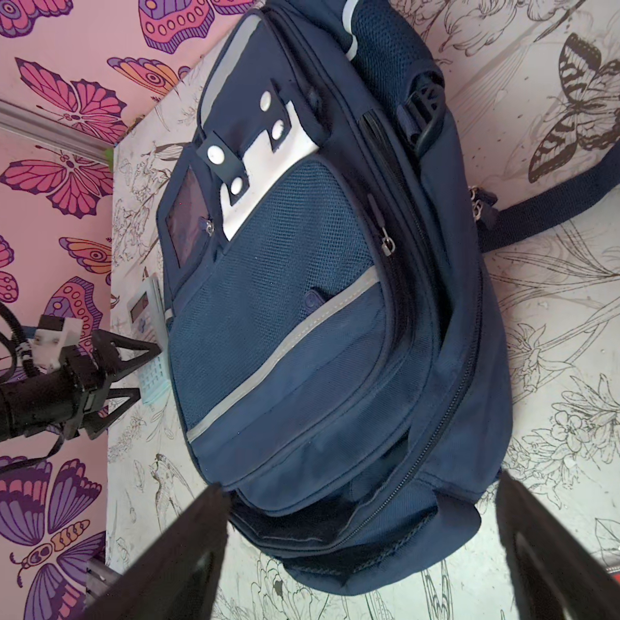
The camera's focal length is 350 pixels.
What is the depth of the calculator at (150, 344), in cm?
52.2
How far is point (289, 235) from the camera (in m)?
0.247
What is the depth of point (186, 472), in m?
0.459
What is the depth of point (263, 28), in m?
0.300
